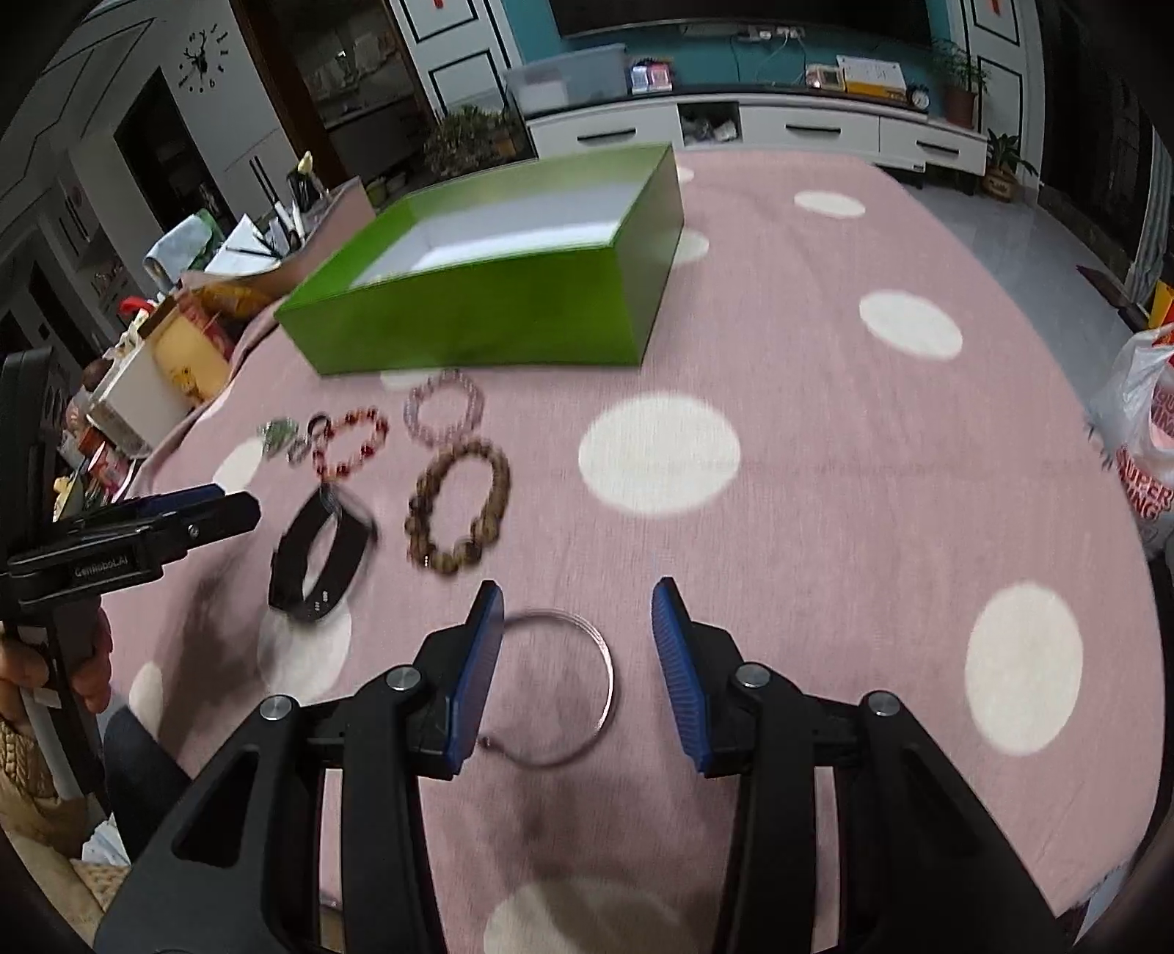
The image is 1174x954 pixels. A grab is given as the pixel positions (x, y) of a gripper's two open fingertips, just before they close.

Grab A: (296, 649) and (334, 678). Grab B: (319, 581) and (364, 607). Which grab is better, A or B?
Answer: B

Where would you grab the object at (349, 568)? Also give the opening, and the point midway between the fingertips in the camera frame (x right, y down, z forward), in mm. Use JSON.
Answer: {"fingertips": [[312, 572], [383, 607]], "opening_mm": 57, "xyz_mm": [-112, 53, 188]}

